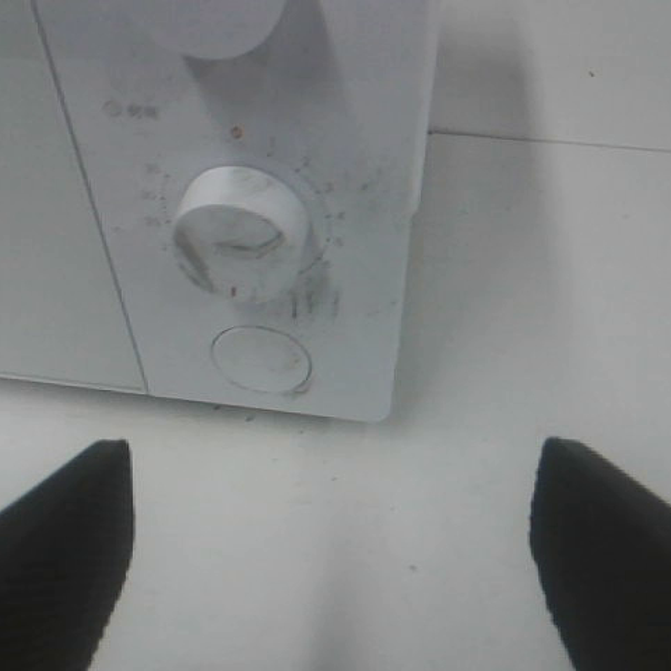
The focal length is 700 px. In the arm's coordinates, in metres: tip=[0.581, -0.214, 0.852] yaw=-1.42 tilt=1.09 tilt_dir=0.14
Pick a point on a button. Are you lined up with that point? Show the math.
Button: at (262, 357)
Spot straight below the gripper: below the picture
Error right in the picture ~ -0.020 m
Error up in the picture ~ 0.093 m
Picture right, in the arm's axes = (cos(yaw), sin(yaw)) = (cos(-1.42), sin(-1.42)) = (0.150, -0.989)
Picture up, in the arm's axes = (-sin(yaw), cos(yaw)) = (0.989, 0.150)
Move = error right * picture right + error up * picture up = -0.020 * (0.150, -0.989) + 0.093 * (0.989, 0.150) = (0.089, 0.034) m
Goal = tip + move = (0.581, -0.214) + (0.089, 0.034) = (0.670, -0.180) m
Length of the move = sqrt(0.089**2 + 0.034**2) = 0.095 m
Lined up (within 0.02 m)? 0.095 >= 0.02, so no
